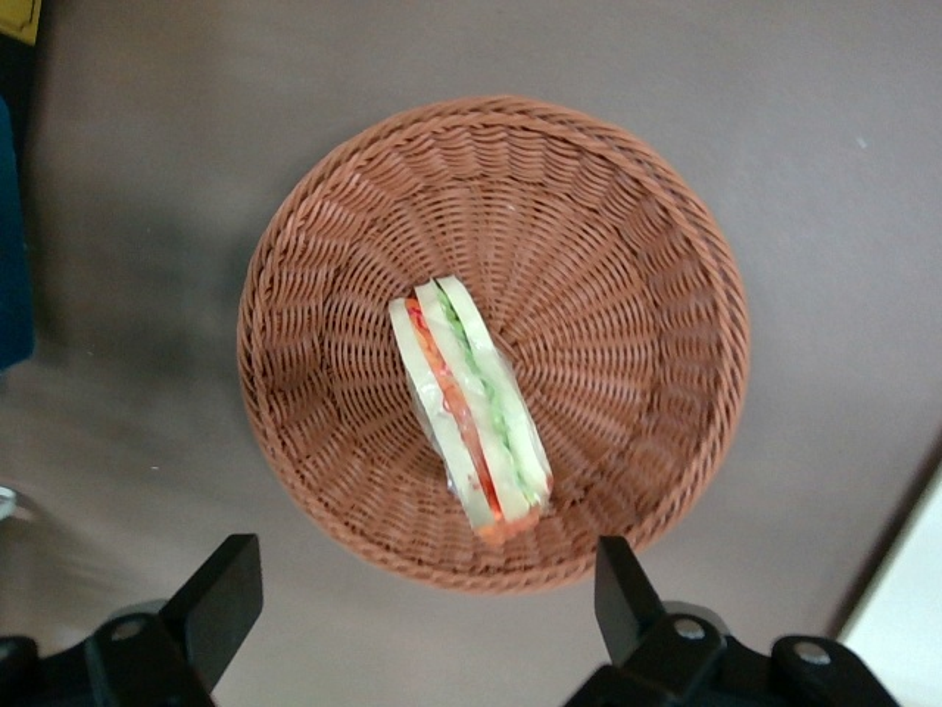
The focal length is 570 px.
TCP to the round reddish-brown wicker basket near (618,249), side/vertical/depth components? A rough figure will do. Use a full sentence. -> The TCP reaches the round reddish-brown wicker basket near (618,249) after a tool-frame translation of 0.10 m right, 0.09 m up and 0.20 m forward.
Along the gripper's forward direction, how far do the fingertips have left to the sandwich near (471,420)? A rough figure will do. Use a full sentence. -> Along the gripper's pointing direction, the sandwich near (471,420) lies ahead of the fingertips by 0.13 m.
With respect to the gripper, is the sandwich near (471,420) located on the left or on the right? Use a full sentence. -> To line up with the sandwich near (471,420), the gripper must shift right.
